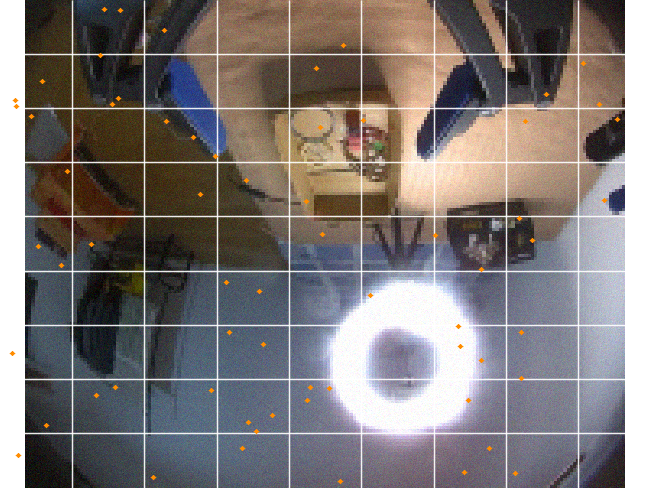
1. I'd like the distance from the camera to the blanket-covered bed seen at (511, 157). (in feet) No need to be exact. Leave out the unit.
1
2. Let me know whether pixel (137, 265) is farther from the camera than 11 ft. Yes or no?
no
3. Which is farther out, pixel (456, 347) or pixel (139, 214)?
pixel (139, 214)
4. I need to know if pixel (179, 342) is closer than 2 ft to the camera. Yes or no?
no
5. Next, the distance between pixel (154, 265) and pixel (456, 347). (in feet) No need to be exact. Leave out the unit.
6
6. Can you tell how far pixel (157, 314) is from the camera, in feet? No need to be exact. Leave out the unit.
5
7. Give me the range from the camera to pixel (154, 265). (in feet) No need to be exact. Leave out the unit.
5
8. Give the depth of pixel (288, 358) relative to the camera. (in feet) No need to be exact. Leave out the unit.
5
